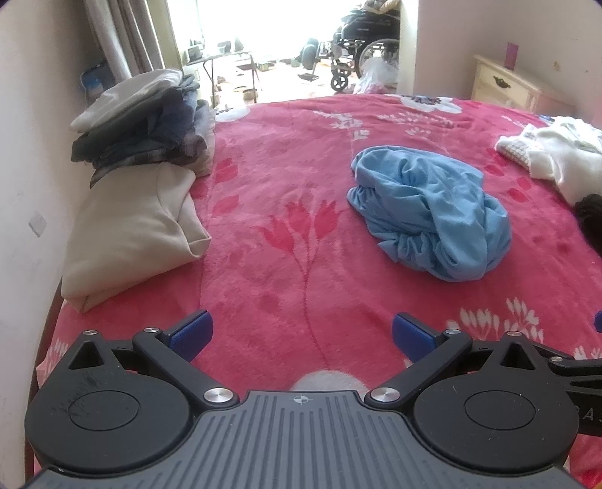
Camera distance of the spot at <166, 376>? Tell me briefly. -> 70 mm from the camera.
From the camera's point of view, how much farther is the spot at <352, 27> than the spot at <517, 220>? Tell me briefly. -> by 1157 mm
Give me the range from the camera to the spot at <349, 23>. Tell me briefly. -> About 1514 mm.
In this picture, how far from the camera is the spot at <262, 435>? Tell me briefly. -> 50 mm or so.
the depth at the spot at <279, 226>? Tell me briefly. -> 400 mm or so.
At what distance from the camera does the spot at <154, 308> appear? Tell me briefly. -> I'd estimate 319 mm.
